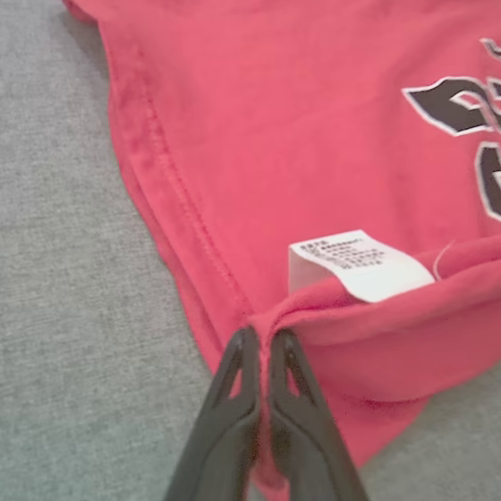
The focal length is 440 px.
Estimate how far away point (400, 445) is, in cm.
13.7
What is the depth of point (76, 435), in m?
0.117
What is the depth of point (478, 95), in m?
0.219
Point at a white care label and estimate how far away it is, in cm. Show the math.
Pixel: (360, 267)
Opposite edges: (289, 257), (431, 275)
Apparent size = √((431 - 289)² + (275 - 257)²) = 143 px
Actual size ≈ 3.9 cm
Depth = focal length × actual size / apparent size = 440 × 3.9 / 143 = 12.0 cm
